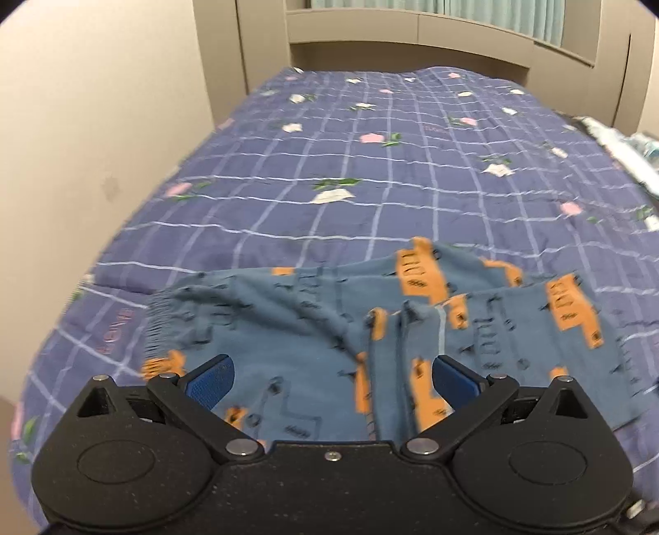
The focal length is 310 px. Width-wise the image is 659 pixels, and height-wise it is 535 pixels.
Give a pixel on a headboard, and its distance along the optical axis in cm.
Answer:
(412, 29), 117.7 cm

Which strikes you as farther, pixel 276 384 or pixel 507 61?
pixel 507 61

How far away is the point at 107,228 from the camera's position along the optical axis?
1.031 meters

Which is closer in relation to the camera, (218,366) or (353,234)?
(218,366)

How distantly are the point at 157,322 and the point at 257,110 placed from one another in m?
0.680

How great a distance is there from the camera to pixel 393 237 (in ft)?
1.073

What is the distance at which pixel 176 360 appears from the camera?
20.9 centimetres

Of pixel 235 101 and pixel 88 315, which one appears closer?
pixel 88 315

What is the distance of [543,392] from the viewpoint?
0.076 metres

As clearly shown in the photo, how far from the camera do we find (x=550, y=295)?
0.833 feet

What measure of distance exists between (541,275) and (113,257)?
0.522 meters

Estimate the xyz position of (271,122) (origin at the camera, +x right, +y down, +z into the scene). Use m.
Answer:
(-0.138, -0.361, 0.610)

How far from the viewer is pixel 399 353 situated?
0.733 feet

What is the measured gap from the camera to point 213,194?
15.73 inches

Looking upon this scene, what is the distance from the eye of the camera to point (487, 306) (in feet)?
0.829

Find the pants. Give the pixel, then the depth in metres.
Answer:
(288,329), 0.242 metres

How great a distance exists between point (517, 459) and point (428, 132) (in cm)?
62.3

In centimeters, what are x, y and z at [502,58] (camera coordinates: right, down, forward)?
(94.4, -126.5, 117.8)

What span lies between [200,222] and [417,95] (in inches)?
29.76

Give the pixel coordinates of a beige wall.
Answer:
[82, 144]
